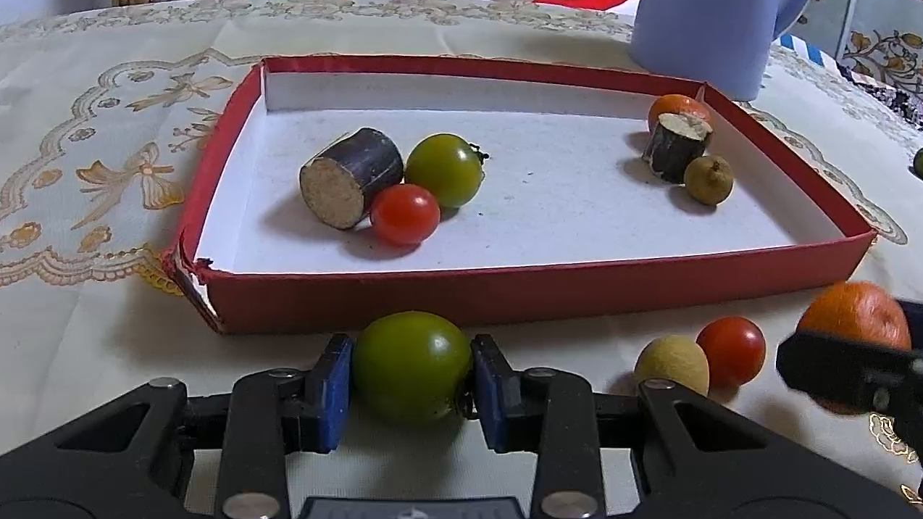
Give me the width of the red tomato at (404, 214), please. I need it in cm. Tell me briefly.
The width of the red tomato at (404, 214) is 3 cm.

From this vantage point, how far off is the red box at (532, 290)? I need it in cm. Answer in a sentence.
Looking through the camera, the red box at (532, 290) is about 18 cm away.

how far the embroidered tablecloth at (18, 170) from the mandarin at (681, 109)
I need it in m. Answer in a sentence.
The embroidered tablecloth at (18, 170) and the mandarin at (681, 109) sit about 0.41 m from each other.

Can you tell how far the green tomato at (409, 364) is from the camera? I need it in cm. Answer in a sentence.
Looking through the camera, the green tomato at (409, 364) is about 13 cm away.

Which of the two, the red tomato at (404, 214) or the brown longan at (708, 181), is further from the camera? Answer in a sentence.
Between the red tomato at (404, 214) and the brown longan at (708, 181), the more distant from the lens is the brown longan.

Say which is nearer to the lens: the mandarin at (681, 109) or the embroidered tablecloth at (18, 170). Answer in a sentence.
Comparing the mandarin at (681, 109) and the embroidered tablecloth at (18, 170), the smaller distance from the camera belongs to the embroidered tablecloth.

